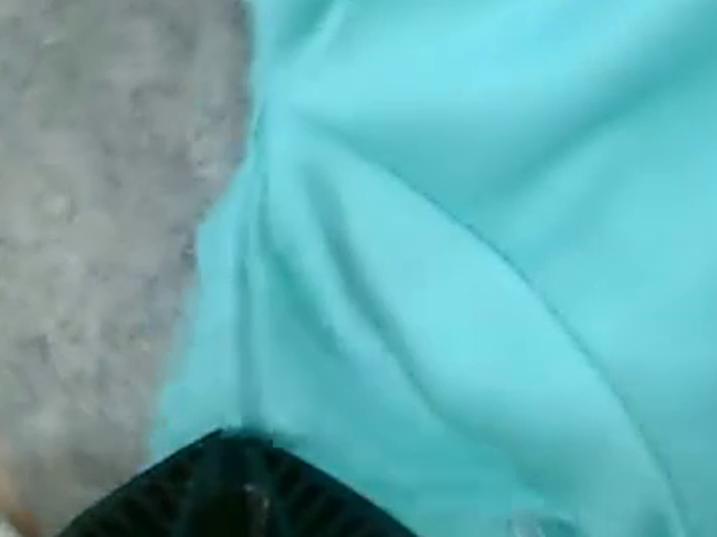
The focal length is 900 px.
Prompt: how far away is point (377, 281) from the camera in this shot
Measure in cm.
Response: 14.2 cm

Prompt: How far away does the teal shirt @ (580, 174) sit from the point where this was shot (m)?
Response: 0.140 m

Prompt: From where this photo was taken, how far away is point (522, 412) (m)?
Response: 0.150 m

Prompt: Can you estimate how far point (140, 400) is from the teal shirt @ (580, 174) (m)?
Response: 0.085 m

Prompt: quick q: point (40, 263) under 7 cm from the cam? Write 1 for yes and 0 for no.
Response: 0

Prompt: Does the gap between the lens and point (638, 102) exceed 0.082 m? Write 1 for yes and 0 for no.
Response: 1

